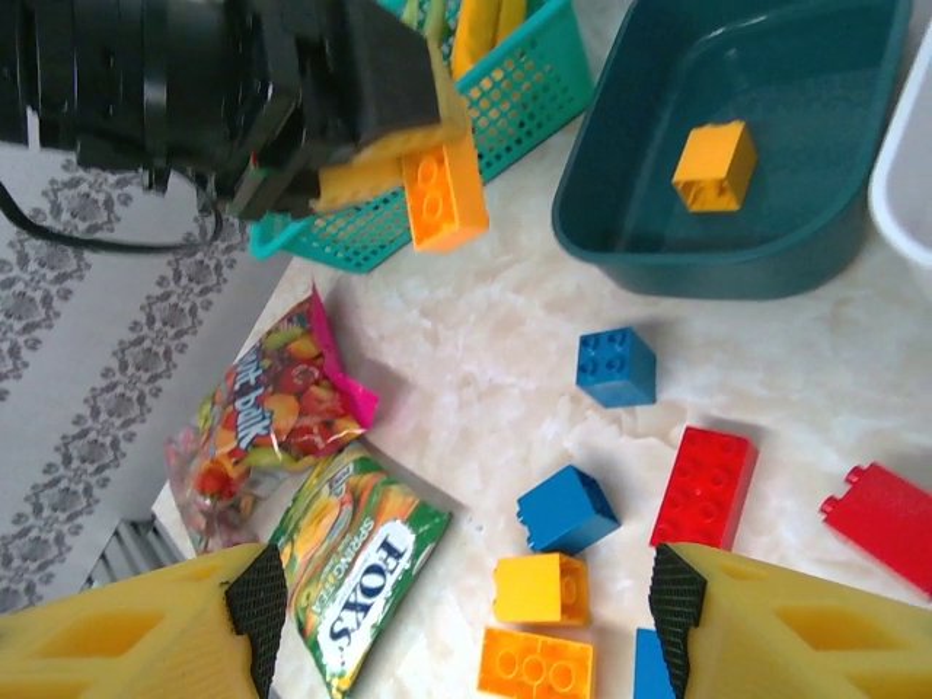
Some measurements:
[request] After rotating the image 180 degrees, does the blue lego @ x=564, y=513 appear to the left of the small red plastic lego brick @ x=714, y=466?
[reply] no
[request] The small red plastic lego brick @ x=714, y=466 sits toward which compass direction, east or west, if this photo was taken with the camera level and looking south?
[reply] west
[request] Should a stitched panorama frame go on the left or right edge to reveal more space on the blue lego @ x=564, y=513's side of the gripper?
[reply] right
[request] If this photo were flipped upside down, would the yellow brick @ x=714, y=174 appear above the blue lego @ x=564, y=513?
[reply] no
